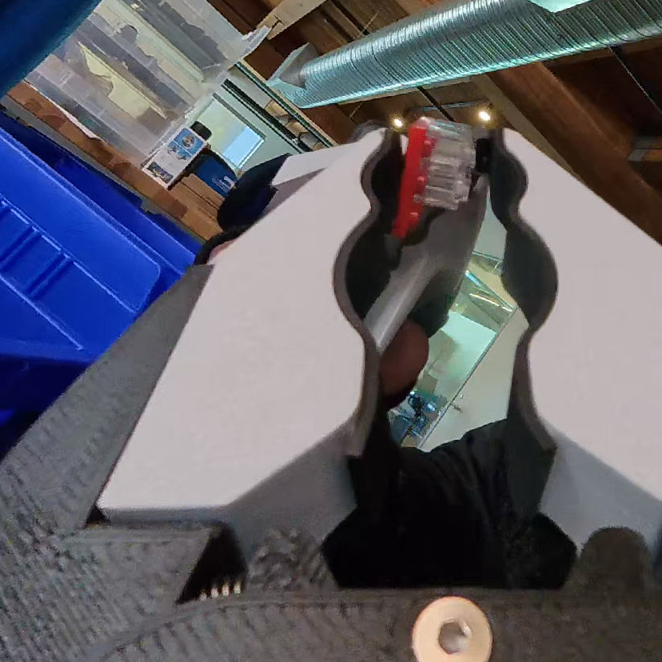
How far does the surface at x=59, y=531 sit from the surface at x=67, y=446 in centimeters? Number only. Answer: 1.0
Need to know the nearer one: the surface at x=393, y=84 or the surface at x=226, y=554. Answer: surface at x=226, y=554
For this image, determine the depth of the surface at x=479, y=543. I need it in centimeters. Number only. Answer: 42.0
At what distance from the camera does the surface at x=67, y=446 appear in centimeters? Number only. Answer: 8.0
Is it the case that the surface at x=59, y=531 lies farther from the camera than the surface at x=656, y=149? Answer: no
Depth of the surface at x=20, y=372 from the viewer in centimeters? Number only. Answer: 28.7
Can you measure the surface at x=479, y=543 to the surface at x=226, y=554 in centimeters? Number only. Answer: 38.0
